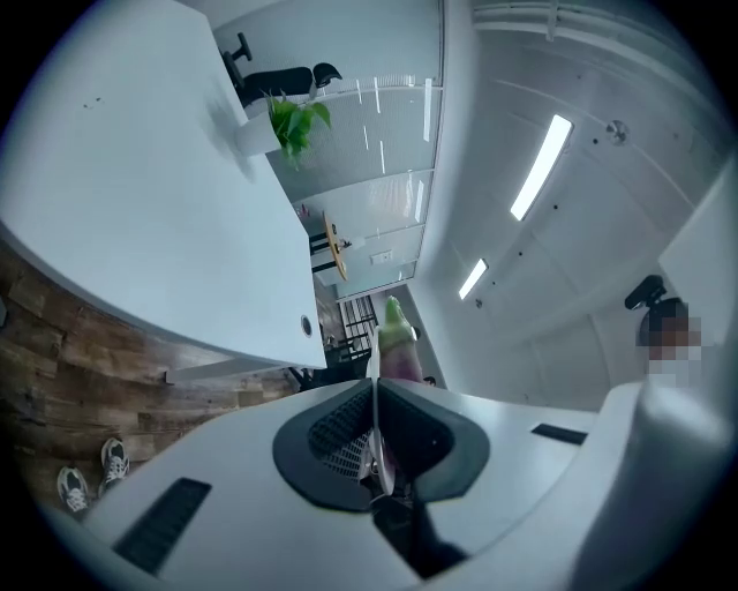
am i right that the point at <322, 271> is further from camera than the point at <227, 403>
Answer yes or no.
yes
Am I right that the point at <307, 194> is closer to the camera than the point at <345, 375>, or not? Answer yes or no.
no
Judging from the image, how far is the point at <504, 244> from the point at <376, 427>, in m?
3.42 m
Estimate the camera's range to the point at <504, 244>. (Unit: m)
2.48 m
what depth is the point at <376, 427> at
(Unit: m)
0.09 m
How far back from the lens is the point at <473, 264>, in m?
3.35 m
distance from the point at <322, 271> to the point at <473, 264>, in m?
3.14 m
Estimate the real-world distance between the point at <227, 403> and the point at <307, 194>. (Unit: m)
2.28 m
